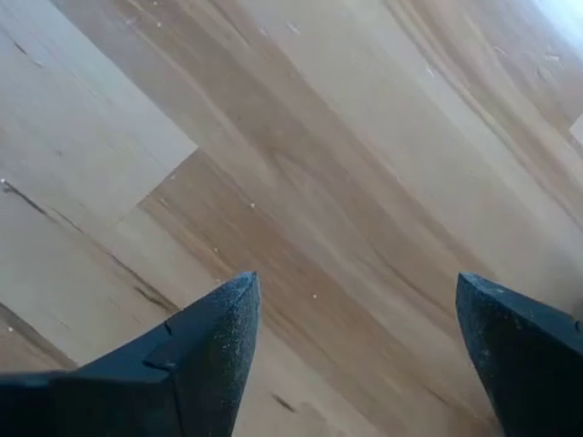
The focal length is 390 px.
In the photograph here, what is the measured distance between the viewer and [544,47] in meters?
0.180

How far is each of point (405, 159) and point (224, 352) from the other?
0.396 ft

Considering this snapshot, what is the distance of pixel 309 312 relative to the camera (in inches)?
6.34

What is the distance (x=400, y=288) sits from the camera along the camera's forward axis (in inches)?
6.55

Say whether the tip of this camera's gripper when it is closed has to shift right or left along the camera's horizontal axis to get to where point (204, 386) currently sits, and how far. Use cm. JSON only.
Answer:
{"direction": "left", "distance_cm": 3.5}

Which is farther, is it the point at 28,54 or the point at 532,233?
the point at 532,233

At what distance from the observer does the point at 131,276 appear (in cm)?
15.3

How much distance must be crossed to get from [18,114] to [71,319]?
3.02 inches

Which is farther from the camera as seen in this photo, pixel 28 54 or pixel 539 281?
pixel 539 281

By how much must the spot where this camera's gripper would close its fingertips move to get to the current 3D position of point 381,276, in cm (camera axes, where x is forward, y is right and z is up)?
(5.8, 1.9, -0.6)

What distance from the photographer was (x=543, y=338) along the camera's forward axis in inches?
2.62

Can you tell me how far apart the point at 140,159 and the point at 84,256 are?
41 mm

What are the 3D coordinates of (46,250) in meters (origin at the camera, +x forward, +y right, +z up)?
(0.149, -0.088, -0.012)

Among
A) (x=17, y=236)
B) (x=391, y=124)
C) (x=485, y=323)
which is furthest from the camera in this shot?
(x=391, y=124)

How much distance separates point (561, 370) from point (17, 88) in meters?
0.184

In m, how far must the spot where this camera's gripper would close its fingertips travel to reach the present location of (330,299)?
0.057

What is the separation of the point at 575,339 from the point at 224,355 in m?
0.065

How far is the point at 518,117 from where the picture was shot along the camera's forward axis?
177mm

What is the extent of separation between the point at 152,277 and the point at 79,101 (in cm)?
7.1

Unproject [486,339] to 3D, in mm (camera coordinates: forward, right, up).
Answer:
(87, 45, -28)

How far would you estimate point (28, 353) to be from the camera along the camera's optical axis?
0.147 metres

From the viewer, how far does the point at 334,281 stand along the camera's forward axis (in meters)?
0.163

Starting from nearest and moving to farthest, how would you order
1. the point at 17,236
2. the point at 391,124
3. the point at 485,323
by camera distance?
the point at 485,323
the point at 17,236
the point at 391,124

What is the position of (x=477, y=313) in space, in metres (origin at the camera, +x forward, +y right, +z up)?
(0.090, 0.044, -0.023)

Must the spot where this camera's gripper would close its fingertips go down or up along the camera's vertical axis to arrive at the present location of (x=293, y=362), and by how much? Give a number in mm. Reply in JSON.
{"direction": "down", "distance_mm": 39}

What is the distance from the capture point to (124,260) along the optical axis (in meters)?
0.153

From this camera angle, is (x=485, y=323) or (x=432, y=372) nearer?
(x=485, y=323)
